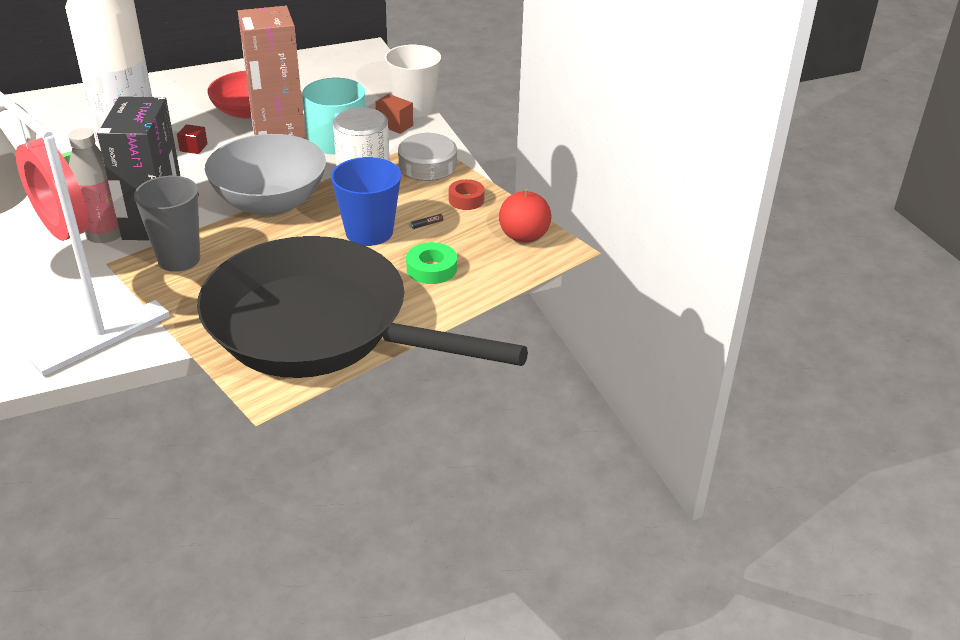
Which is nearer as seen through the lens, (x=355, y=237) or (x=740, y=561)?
(x=355, y=237)

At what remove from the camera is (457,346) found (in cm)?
117.5

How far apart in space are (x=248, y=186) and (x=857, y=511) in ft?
3.82

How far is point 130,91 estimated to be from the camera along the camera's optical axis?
1.48 m

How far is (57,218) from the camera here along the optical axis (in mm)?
1217

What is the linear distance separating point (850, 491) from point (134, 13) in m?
1.40

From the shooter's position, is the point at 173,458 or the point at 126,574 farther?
the point at 173,458

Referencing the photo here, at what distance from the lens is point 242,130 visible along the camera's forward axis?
1.65 meters

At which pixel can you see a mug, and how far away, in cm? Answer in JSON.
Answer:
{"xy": [326, 114], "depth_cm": 155.6}

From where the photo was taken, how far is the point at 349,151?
4.749 ft

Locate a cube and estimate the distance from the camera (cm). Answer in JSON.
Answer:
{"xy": [192, 139], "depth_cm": 157.6}

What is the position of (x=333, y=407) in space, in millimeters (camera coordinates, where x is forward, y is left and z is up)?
(2045, 278, -166)

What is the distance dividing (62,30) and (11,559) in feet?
2.81

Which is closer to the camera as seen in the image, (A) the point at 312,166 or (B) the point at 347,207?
(B) the point at 347,207

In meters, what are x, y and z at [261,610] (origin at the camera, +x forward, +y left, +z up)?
(1.687, 0.343, -0.455)

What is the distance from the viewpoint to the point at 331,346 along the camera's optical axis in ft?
4.10

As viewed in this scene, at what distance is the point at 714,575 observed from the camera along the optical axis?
5.757 ft

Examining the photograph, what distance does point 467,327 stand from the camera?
223.7cm

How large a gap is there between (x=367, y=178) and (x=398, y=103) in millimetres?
255
